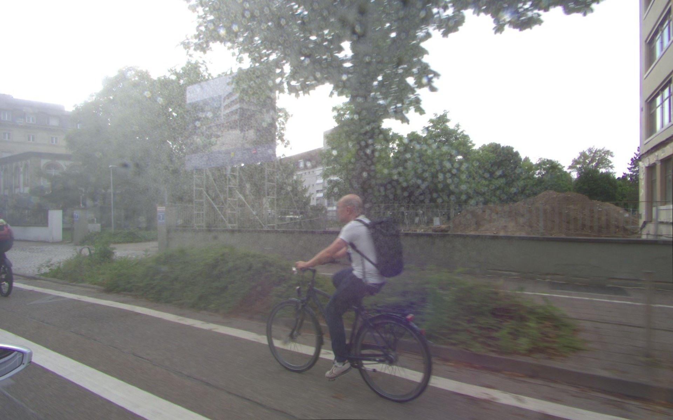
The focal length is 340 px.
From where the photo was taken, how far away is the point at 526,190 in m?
73.1

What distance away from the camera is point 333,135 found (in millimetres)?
5613

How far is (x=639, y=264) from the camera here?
6905 millimetres

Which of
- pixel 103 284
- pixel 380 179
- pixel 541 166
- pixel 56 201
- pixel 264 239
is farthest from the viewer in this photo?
pixel 541 166

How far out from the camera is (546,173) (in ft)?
237

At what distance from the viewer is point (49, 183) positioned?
3182 cm

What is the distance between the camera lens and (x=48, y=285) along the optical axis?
8383 mm

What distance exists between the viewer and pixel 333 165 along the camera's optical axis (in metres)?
39.6

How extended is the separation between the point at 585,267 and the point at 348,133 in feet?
19.3

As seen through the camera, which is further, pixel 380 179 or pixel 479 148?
pixel 479 148

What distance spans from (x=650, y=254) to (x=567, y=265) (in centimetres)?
140

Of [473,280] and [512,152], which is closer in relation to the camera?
[473,280]

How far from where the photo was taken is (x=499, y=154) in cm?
6393

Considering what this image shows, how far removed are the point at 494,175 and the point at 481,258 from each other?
62428 millimetres

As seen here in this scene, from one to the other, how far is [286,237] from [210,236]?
3695 mm

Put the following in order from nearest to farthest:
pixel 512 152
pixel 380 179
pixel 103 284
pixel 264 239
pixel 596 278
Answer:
1. pixel 380 179
2. pixel 596 278
3. pixel 103 284
4. pixel 264 239
5. pixel 512 152

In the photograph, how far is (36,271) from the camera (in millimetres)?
10447

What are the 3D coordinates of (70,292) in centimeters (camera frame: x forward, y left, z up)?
(740, 572, -157)

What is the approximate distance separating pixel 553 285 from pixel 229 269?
22.0 ft

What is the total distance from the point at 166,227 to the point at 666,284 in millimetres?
15778

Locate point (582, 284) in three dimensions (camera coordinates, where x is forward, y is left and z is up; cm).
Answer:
(739, -528, -140)

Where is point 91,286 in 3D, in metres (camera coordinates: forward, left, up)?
(8.22, 5.87, -1.60)

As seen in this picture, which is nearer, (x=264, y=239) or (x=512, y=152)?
(x=264, y=239)
